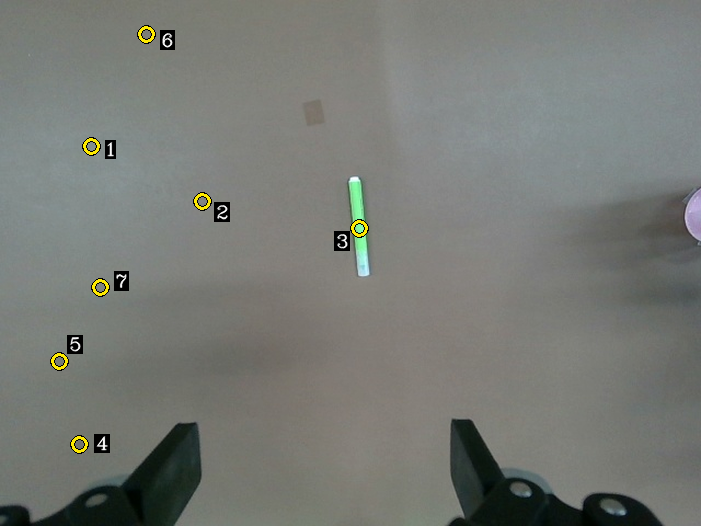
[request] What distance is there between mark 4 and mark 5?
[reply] 13.3 cm
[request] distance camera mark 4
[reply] 63.2 cm
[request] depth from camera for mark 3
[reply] 56.9 cm
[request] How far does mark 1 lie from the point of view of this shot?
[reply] 55.7 cm
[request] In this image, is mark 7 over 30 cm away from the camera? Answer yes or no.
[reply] Yes
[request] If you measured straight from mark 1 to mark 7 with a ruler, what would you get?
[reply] 19.2 cm
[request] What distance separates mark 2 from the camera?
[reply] 56.9 cm
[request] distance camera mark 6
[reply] 53.3 cm
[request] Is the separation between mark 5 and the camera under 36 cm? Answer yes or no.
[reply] No
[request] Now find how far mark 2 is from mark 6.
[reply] 21.7 cm
